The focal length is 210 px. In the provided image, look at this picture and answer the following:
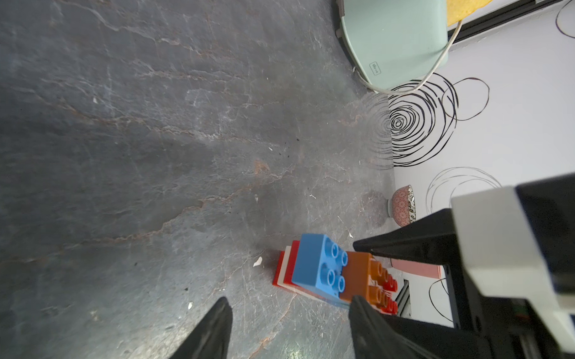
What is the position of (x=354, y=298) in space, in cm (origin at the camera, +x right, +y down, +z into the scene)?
(2.9, 4.8, 9.0)

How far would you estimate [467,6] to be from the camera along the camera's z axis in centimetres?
36.1

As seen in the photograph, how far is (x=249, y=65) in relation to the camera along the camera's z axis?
0.208 metres

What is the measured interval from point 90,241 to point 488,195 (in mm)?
194

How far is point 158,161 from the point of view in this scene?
13.4cm

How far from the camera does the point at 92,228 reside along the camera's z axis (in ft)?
0.347

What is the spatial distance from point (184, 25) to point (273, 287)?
0.714 ft

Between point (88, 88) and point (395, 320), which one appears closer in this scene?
point (88, 88)

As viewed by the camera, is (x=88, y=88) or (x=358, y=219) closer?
(x=88, y=88)

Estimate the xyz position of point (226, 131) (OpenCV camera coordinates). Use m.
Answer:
(-0.051, -0.038, 0.178)

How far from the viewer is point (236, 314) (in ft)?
0.541

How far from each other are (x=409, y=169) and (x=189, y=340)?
2.642ft

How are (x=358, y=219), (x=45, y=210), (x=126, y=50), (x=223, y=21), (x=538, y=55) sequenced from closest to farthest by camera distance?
1. (x=45, y=210)
2. (x=126, y=50)
3. (x=223, y=21)
4. (x=358, y=219)
5. (x=538, y=55)

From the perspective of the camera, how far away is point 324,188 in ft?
1.004

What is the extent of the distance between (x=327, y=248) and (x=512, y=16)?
34.78 inches

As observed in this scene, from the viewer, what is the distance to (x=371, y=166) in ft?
1.642

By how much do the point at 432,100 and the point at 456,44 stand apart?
0.557ft

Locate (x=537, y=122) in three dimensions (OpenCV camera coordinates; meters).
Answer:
(0.664, -0.140, 0.553)

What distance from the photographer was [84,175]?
106 mm

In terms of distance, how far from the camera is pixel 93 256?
0.343ft

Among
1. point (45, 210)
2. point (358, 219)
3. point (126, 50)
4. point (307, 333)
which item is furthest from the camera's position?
point (358, 219)

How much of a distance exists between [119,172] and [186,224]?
0.156 ft
